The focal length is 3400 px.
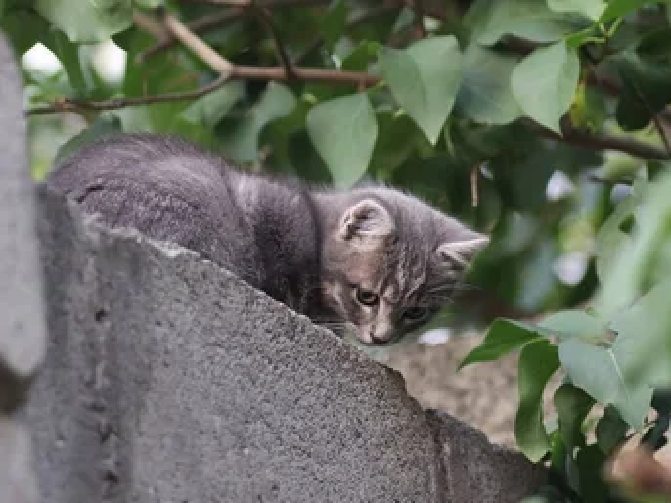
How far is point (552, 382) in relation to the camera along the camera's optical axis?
8090mm

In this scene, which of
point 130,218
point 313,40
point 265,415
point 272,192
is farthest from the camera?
point 313,40

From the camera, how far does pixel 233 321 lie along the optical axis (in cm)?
474

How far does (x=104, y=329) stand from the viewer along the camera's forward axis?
4.17 meters

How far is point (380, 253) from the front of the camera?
27.4 ft

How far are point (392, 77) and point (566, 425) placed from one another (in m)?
1.03

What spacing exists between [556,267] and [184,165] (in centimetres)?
322

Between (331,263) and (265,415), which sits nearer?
(265,415)

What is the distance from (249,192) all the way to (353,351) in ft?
6.35

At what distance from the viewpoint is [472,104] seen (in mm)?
7033

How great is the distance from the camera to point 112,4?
20.4ft

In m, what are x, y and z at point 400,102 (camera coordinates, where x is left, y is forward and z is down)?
(-0.13, 6.79, -0.30)

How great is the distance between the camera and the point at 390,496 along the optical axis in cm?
537

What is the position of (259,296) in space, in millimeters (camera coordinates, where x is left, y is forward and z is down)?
(110, 4902, 65)

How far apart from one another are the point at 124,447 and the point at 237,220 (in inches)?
109

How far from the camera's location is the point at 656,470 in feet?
10.6

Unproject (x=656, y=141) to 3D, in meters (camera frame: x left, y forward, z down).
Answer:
(-0.88, 9.28, -0.30)

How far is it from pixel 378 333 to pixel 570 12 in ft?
5.87

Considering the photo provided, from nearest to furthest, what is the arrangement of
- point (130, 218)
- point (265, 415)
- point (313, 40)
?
point (265, 415) < point (130, 218) < point (313, 40)

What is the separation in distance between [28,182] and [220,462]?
996 millimetres

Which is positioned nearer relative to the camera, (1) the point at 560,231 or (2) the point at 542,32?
(2) the point at 542,32

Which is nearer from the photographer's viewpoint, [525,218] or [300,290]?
[300,290]

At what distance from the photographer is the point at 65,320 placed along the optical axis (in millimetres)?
4061
